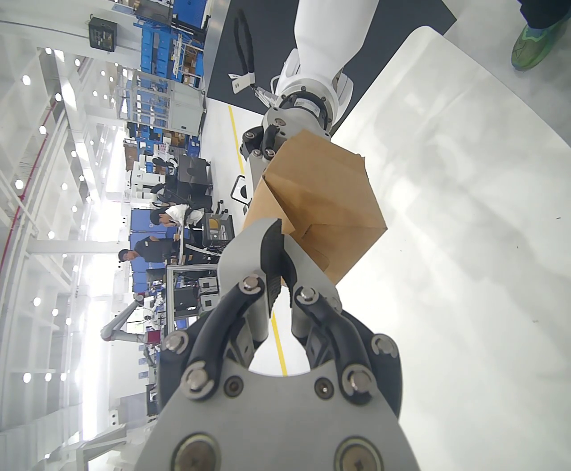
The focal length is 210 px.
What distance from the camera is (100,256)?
5546mm

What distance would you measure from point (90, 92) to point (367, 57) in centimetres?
759.3

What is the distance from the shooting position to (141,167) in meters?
4.191

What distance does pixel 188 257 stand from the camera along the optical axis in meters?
3.219

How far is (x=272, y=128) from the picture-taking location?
0.186 meters

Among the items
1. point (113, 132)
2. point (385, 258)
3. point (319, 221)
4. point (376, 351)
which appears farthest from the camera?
point (113, 132)

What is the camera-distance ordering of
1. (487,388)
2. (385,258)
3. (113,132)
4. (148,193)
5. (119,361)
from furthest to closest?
(113,132)
(119,361)
(148,193)
(385,258)
(487,388)

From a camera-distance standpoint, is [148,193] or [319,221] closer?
[319,221]

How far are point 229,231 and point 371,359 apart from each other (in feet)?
10.350

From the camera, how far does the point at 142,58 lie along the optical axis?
4684 millimetres

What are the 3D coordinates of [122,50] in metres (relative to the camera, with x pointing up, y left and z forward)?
(4.477, 3.734, 4.644)

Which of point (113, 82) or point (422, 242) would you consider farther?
point (113, 82)

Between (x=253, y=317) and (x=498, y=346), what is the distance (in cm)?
37.9

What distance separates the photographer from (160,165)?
167.18 inches

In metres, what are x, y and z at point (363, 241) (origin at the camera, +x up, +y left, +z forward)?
(-0.003, -0.058, 0.145)

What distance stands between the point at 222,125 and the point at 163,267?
2697 mm

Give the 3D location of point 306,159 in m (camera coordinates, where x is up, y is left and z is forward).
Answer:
(0.057, -0.021, 0.155)

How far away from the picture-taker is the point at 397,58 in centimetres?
39.2

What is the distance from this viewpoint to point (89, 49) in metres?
4.422

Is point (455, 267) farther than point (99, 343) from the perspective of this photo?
No

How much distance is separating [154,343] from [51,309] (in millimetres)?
4486

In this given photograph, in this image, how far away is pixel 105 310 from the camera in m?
5.276

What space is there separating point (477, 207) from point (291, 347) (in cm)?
182.3
